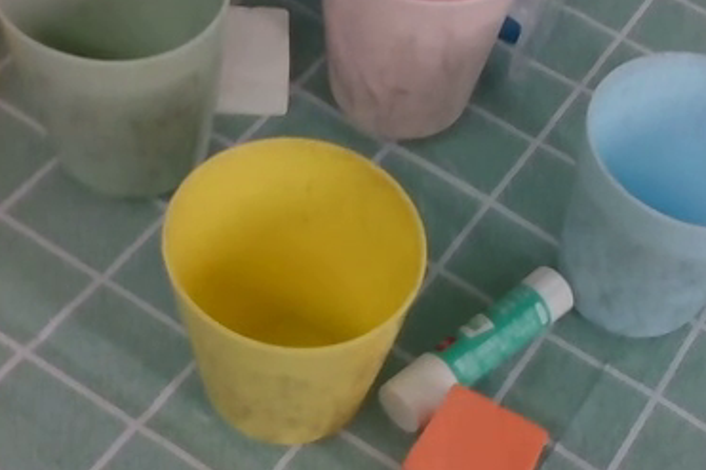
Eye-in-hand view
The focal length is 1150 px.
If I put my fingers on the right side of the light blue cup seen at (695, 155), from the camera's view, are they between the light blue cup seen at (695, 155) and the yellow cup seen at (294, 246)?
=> no
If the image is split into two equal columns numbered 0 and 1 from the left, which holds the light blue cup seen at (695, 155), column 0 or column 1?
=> column 1
